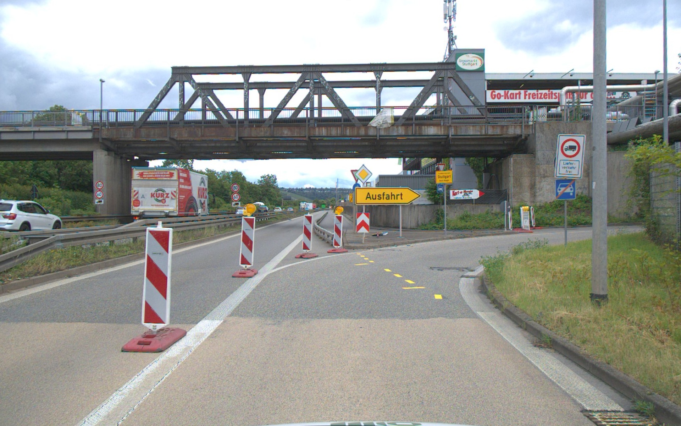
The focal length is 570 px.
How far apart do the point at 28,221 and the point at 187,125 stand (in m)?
22.9

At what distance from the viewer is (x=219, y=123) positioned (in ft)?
135

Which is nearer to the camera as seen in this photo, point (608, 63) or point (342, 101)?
point (608, 63)

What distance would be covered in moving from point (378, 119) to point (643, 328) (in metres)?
34.8

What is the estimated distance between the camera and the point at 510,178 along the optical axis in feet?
130

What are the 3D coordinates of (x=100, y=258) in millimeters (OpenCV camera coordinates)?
(-6120, 1153, 14251)

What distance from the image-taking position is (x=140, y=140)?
141ft

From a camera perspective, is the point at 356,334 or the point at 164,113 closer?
the point at 356,334

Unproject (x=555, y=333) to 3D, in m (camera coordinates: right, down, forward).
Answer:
(2.45, 1.38, 6.68)

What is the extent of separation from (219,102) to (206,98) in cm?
549

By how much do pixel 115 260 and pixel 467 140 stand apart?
31.2 m

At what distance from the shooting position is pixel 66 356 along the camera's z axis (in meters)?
5.89

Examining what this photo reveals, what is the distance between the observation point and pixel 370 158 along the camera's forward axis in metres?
48.7

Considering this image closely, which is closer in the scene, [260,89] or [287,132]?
[287,132]

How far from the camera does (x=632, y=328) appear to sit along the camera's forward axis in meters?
6.21

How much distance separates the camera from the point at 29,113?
41794mm

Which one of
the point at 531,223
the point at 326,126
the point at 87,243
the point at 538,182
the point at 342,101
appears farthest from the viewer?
the point at 326,126

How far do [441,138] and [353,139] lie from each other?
6.40 m

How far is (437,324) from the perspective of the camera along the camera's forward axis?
771 cm

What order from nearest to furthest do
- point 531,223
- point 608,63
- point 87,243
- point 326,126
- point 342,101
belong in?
point 608,63 < point 87,243 < point 531,223 < point 342,101 < point 326,126

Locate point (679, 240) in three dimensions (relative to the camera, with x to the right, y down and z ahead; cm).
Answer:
(798, 70, 1369)

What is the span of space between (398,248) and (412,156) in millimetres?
26515

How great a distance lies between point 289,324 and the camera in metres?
7.62
